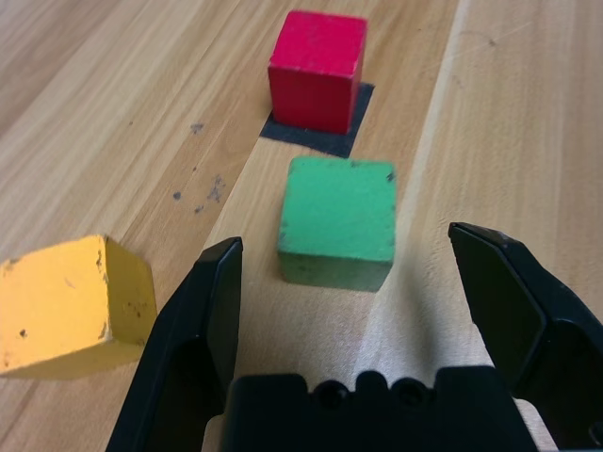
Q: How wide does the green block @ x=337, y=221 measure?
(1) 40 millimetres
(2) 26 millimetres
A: 1
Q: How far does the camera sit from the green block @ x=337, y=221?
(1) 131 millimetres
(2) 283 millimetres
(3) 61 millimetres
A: 1
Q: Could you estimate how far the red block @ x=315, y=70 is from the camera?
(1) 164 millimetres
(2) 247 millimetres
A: 1
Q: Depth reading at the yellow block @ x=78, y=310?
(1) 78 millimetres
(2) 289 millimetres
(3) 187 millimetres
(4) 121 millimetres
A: 4
